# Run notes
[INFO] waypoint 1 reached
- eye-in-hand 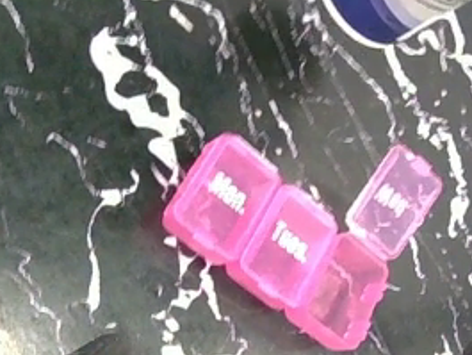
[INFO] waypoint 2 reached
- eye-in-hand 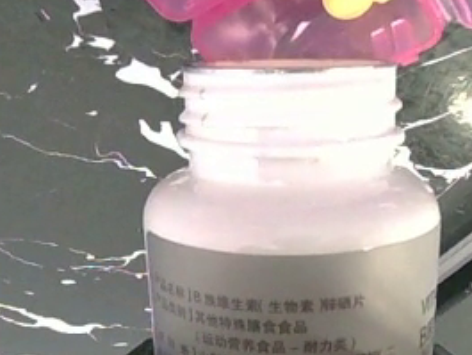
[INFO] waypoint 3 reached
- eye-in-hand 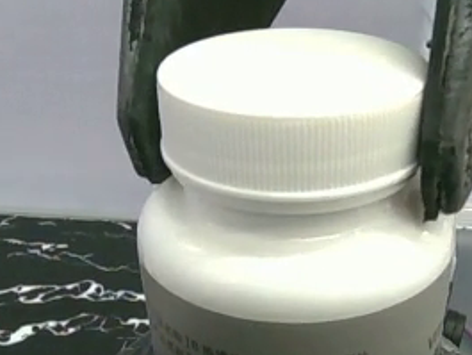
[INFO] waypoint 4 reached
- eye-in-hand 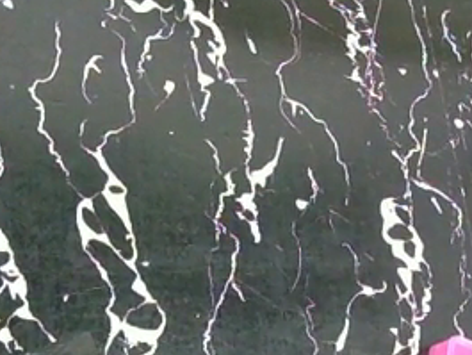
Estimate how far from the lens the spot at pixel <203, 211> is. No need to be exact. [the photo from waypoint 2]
4 inches.
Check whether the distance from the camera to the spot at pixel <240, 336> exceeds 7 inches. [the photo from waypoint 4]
yep
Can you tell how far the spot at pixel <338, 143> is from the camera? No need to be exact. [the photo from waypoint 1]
Around 12 inches.
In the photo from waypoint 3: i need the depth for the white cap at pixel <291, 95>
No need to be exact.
The camera is 4 inches from the white cap at pixel <291, 95>.
